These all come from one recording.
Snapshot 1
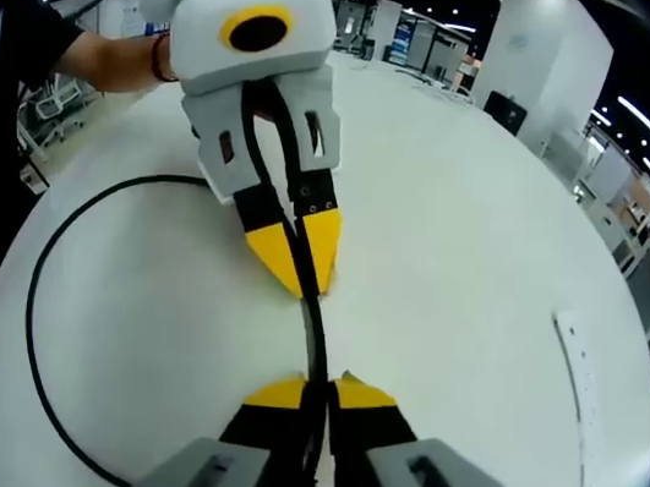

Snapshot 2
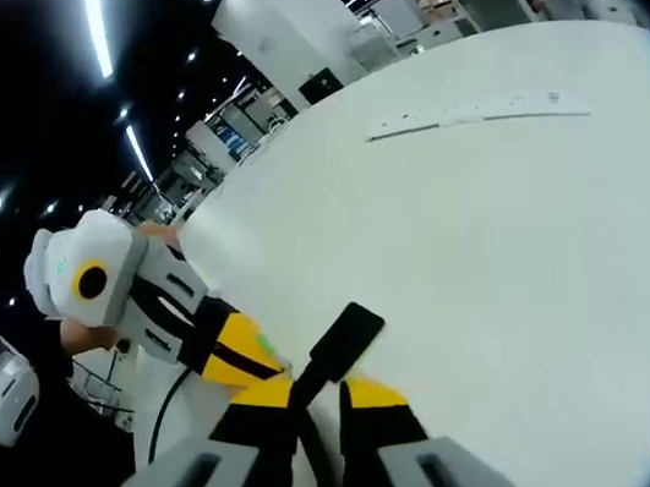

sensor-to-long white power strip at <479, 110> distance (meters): 0.207
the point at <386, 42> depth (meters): 1.656
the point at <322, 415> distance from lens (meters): 0.117
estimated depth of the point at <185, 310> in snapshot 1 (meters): 0.130
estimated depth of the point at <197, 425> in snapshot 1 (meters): 0.091
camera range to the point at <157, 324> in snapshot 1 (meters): 0.120
